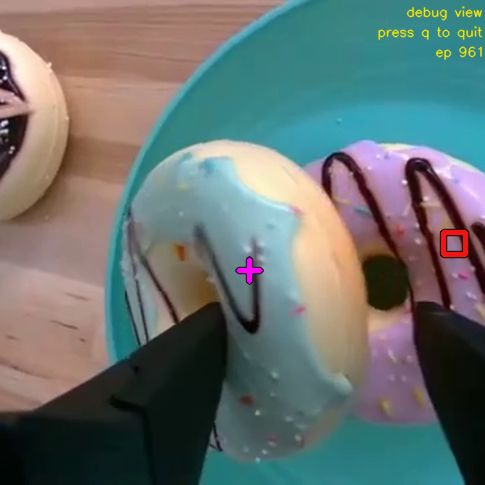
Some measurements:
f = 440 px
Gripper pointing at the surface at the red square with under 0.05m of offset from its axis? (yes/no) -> Yes.
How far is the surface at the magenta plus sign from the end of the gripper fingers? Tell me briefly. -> I estimate 0.03m.
